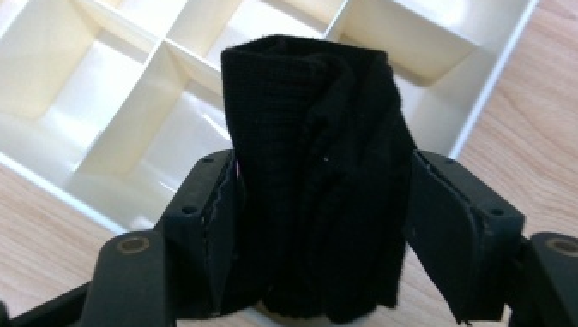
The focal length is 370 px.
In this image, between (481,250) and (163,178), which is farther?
(163,178)

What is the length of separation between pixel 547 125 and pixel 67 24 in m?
0.250

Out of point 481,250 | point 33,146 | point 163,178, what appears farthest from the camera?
point 163,178

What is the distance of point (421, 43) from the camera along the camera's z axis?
17.1 centimetres

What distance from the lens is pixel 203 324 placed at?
7.33 inches

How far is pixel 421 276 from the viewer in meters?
0.188

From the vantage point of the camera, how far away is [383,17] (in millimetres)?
168

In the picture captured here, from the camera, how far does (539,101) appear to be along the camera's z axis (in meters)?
0.199

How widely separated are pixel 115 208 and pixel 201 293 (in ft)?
0.247

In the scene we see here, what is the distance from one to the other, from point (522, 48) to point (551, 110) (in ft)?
0.122

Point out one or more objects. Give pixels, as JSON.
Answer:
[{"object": "white divided tray", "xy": [126, 77]}, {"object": "rolled black cloth", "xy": [314, 180]}]

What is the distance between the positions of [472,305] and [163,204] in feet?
0.485

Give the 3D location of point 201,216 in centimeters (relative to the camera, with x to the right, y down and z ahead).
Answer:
(-1.6, 1.0, 6.9)

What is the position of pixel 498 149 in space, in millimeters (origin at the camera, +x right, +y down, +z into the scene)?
(111, -7, 196)

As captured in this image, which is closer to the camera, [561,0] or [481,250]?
[481,250]

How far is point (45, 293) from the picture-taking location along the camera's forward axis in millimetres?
187

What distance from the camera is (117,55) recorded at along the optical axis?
19.8 cm

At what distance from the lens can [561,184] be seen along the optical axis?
0.194 m
